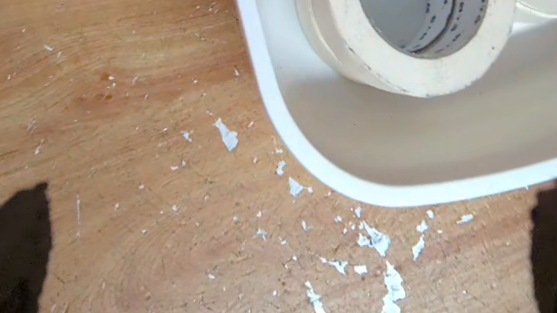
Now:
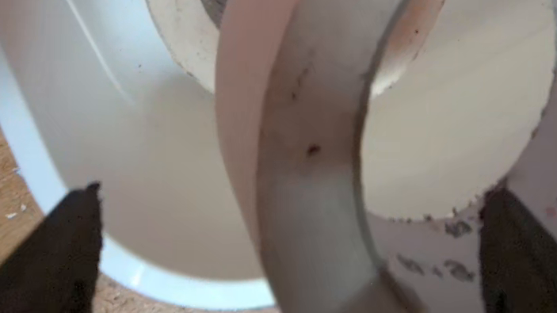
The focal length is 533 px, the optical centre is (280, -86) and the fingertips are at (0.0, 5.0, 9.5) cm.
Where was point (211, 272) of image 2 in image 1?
[372, 180]
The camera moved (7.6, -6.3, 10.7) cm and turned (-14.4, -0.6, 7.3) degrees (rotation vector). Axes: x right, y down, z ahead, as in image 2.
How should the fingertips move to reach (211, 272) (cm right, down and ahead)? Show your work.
Same point in image 1: (372, 180)
Lens distortion: small
Corrected for the turn = (372, 180) rotated by (14.4, 0.6, -7.3) degrees = (392, 17)
Shift in y = 17 - 272 = -255 px
Pixels from centre = 17 - (-86) = 103 px
Depth = (focal length * move down - pixels from centre * move ahead) / shift = (533 * (-6.3) - 103 * 10.7) / (-255) = (-3357.9 - 1102.1) / (-255) = -4460 / (-255) = 17.5 cm
Right of the camera ≈ -2.2 cm
Down from the camera ≈ 11.1 cm
From the fingertips = (right, down, depth) - fingertips = (-2.2, 11.1, 17.5) - (0.0, 5.0, 9.5) = (-2.2, 6.1, 8.0) cm
If I closed now, would that point be between the fingertips? no
